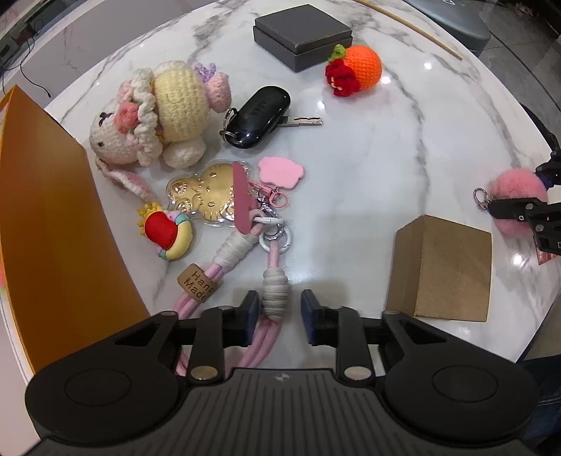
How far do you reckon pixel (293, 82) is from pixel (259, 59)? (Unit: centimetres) about 5.2 centimeters
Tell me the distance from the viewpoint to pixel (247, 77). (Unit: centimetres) about 21.8 centimeters
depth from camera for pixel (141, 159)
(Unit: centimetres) about 16.5 centimeters
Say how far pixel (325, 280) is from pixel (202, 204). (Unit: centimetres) about 10.2 centimeters
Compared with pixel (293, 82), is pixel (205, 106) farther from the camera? nope
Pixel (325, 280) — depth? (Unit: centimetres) about 17.4 centimeters
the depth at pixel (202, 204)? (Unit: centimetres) about 18.3 centimeters
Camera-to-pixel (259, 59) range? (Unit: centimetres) about 22.5 centimeters
